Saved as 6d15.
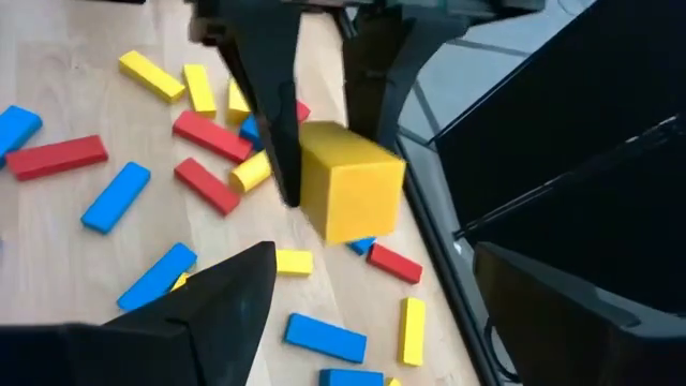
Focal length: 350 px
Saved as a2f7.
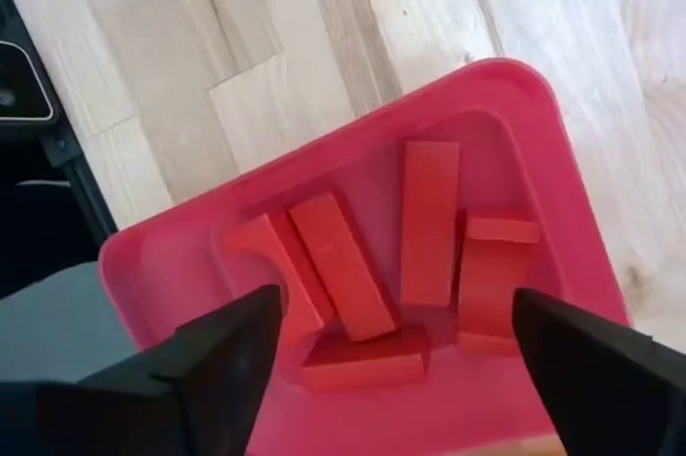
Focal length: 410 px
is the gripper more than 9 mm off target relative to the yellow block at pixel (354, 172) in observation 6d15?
yes
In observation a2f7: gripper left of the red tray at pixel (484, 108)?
yes
